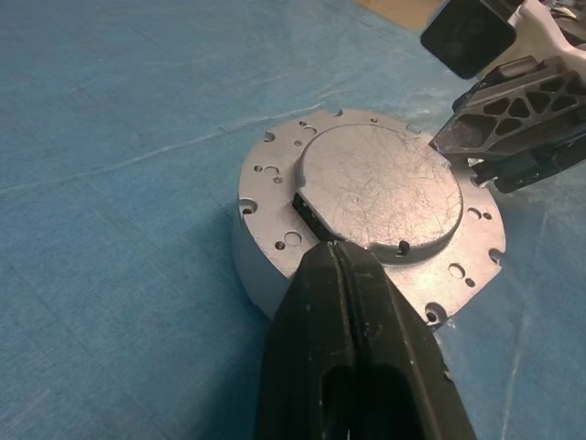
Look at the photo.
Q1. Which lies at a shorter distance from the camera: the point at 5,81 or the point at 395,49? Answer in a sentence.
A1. The point at 5,81 and the point at 395,49 differ in depth, and the closer of them is the point at 5,81.

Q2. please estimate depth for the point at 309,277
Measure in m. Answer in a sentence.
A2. The distance between the camera and the point at 309,277 comes out to 0.075 meters.

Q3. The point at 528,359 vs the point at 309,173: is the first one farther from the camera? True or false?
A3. True.

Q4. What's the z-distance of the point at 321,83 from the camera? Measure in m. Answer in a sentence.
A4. Looking through the camera, the point at 321,83 is about 0.274 meters away.

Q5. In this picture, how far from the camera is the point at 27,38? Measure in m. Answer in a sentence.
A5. From the lens, the point at 27,38 is about 0.215 meters away.

